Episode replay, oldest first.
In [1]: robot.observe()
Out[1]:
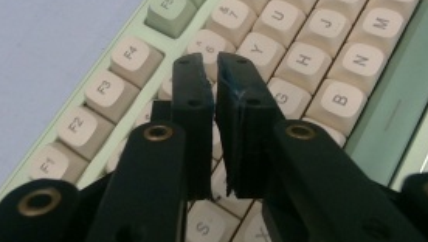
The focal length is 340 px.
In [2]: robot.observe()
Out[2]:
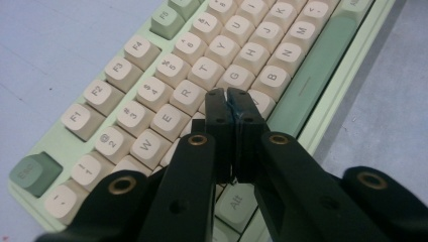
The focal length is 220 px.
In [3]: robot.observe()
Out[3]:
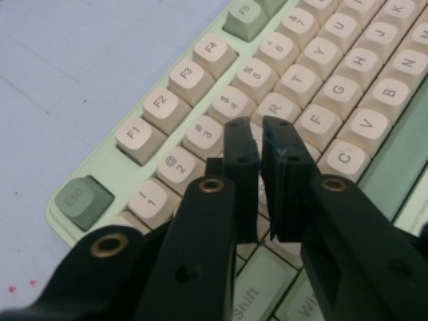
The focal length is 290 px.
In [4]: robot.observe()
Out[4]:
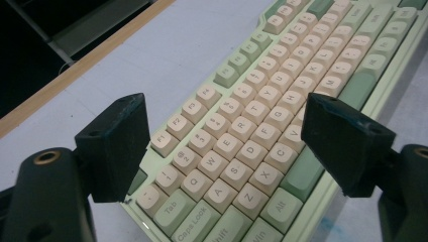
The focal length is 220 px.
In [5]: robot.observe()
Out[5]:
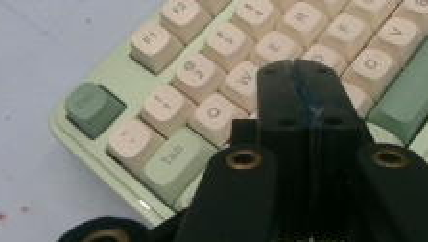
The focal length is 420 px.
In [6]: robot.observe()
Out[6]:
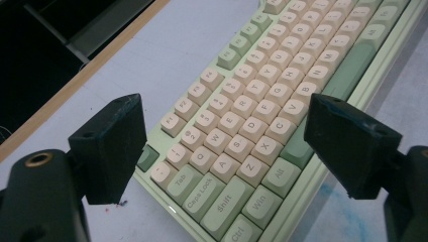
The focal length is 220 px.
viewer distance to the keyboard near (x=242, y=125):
7in
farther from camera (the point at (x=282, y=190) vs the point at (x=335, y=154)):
the point at (x=282, y=190)
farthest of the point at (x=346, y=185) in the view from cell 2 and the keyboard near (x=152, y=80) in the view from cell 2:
the keyboard near (x=152, y=80) in the view from cell 2
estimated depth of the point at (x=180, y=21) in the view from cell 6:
14in
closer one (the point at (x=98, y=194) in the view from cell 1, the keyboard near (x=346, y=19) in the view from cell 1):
the point at (x=98, y=194) in the view from cell 1
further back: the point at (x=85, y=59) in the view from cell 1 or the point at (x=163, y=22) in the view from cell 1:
the point at (x=85, y=59) in the view from cell 1
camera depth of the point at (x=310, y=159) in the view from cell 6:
6in
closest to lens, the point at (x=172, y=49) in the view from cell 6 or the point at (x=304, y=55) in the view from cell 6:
the point at (x=304, y=55) in the view from cell 6
